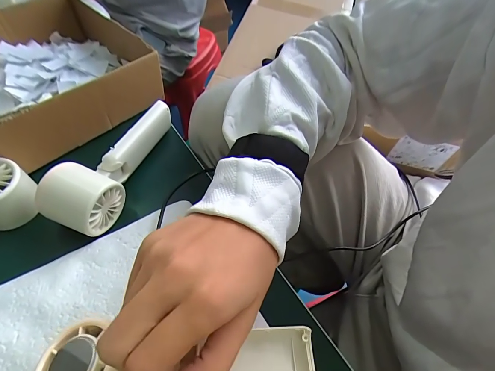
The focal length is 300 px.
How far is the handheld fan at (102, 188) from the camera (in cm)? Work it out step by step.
Edge pixels: (157, 100), (81, 233)
Real size ≈ 15.7 cm
Apparent size = √((157 − 81)² + (233 − 100)²) = 153 px
Distance = focal length × real size ÷ apparent size = 300 × 15.7 ÷ 153 = 30.8 cm
